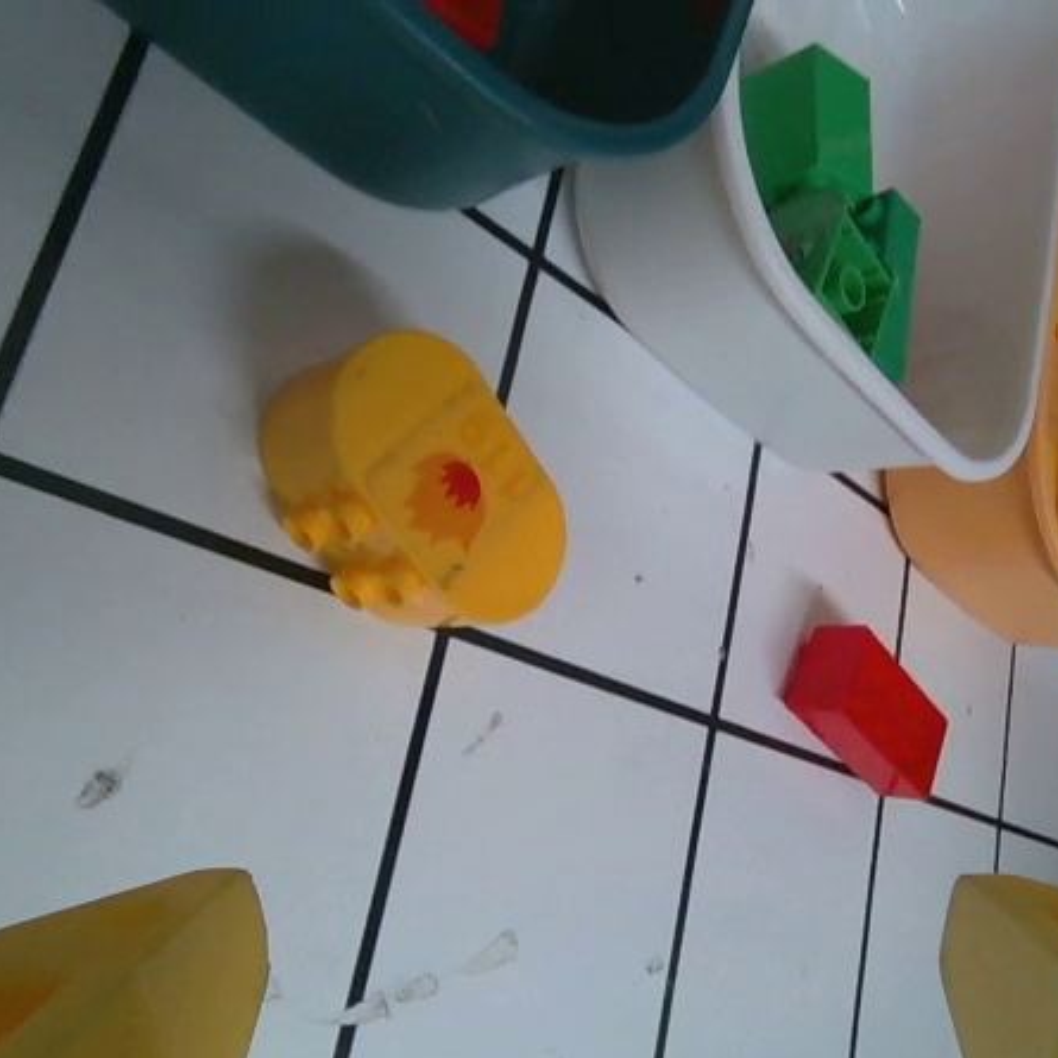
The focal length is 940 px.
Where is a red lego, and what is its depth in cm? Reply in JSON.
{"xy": [861, 709], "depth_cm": 29.4}
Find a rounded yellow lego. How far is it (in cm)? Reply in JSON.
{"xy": [417, 505], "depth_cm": 17.9}
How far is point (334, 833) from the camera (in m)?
0.196
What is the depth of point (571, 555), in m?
0.247
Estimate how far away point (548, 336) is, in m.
0.246
